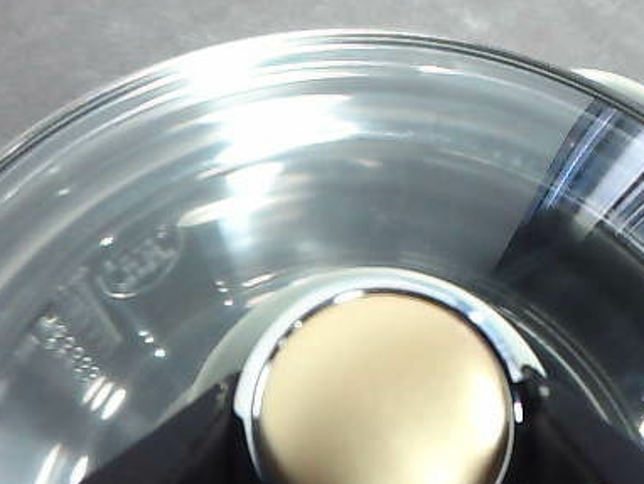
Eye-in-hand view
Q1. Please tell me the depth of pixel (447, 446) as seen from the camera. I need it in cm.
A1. 10.5 centimetres

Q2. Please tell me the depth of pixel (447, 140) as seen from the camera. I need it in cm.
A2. 18.7 centimetres

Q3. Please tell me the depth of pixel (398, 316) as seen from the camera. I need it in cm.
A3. 11.3 centimetres

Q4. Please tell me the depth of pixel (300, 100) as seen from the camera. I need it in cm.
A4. 18.7 centimetres

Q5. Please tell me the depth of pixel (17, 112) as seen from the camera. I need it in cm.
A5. 38.6 centimetres

